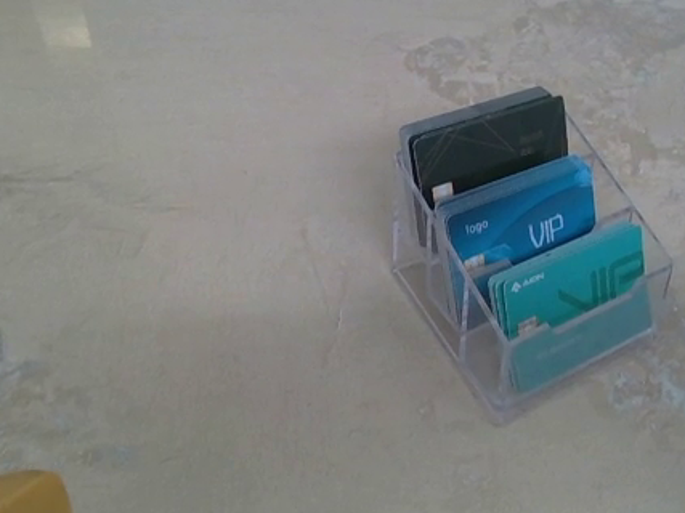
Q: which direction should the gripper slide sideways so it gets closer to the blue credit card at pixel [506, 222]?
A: Right
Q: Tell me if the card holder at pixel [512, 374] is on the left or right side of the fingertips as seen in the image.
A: Right
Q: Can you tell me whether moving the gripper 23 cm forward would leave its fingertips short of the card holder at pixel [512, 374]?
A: No
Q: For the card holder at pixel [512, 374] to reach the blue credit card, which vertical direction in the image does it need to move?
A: Up
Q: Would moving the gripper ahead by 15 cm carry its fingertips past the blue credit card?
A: No
